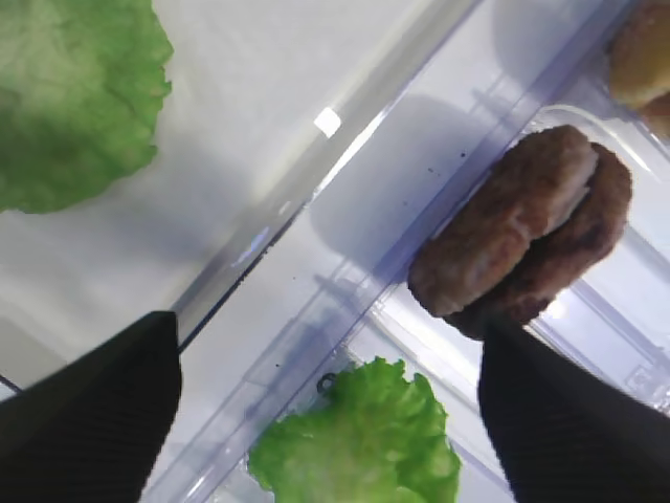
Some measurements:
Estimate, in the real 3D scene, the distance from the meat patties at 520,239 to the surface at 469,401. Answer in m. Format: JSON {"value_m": 0.138}
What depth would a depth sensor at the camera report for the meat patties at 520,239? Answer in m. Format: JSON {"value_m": 0.159}
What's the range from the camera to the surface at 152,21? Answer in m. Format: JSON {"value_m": 0.203}
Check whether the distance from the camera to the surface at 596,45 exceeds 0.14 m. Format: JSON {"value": true}
